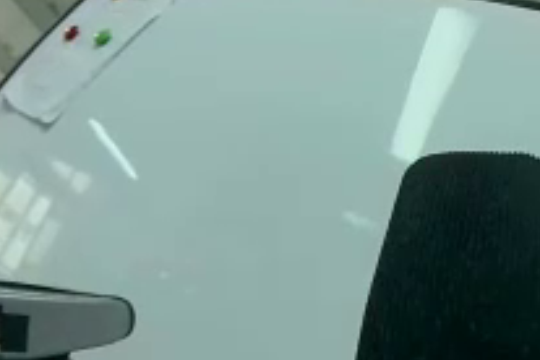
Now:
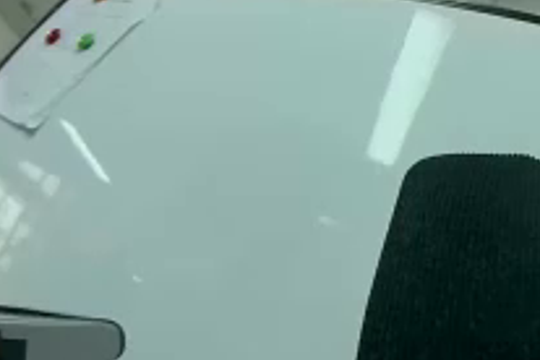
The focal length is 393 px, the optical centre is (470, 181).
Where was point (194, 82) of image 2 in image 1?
[214, 77]
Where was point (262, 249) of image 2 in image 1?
[280, 243]
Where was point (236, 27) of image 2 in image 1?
[256, 23]
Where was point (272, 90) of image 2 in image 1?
[292, 84]
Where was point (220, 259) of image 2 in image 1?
[238, 254]
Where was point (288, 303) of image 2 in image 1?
[305, 299]
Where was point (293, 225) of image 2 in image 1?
[312, 220]
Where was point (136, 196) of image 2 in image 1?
[156, 191]
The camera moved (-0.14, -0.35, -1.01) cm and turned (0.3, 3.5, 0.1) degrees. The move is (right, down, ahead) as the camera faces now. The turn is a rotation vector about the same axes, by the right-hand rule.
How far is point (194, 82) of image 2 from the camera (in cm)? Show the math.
Same point in image 1: (214, 77)
Lens distortion: too large to triangulate
Depth by eye ≈ 41.1 cm
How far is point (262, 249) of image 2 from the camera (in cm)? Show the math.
Same point in image 1: (280, 243)
Lens distortion: too large to triangulate
Depth by eye ≈ 32.3 cm
